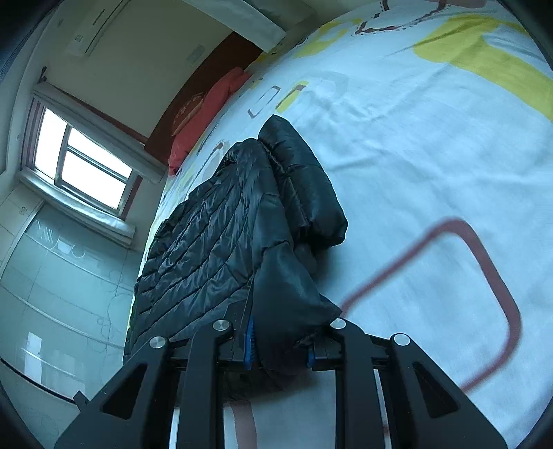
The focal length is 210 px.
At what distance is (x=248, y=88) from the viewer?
2.752 ft

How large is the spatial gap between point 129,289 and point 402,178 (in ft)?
9.005

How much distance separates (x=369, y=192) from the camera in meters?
0.162

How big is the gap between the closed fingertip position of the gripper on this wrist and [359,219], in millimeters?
84

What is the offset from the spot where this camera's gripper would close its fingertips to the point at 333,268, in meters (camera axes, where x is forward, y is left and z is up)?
(0.025, -0.040, 0.009)

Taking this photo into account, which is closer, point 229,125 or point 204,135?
point 229,125

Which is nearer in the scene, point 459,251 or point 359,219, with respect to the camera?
point 459,251

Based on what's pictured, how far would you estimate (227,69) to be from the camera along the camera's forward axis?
4.345 ft

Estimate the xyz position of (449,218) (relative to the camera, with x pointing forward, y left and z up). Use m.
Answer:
(0.104, -0.109, 0.009)

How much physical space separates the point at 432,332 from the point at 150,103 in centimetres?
221.7

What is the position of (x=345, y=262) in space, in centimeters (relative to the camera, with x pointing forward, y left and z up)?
(14.9, -4.9, -2.3)

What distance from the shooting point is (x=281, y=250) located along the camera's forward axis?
93 millimetres

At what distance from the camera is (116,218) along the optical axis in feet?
6.807

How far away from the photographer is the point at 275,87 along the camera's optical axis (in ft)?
1.661

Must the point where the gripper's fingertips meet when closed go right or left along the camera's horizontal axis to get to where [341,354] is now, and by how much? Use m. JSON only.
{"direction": "right", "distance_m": 0.020}

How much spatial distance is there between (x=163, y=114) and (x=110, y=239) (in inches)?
69.88

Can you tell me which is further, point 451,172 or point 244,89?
point 244,89

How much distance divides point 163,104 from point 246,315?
2.102m

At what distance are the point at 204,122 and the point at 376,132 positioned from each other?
132.7 cm

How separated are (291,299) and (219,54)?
1.925m

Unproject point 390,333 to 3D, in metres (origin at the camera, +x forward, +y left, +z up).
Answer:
(0.102, -0.065, -0.060)

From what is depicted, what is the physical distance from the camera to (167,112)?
1483mm

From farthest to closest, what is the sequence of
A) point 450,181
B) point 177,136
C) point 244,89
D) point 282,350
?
point 177,136
point 244,89
point 450,181
point 282,350

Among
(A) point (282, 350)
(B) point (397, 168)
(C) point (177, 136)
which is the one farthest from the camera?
(C) point (177, 136)

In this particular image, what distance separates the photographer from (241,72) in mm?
1127

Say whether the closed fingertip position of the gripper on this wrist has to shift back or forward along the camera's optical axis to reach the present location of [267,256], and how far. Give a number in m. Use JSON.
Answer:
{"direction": "back", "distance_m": 0.038}

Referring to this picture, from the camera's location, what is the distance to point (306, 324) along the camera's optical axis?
0.235 feet
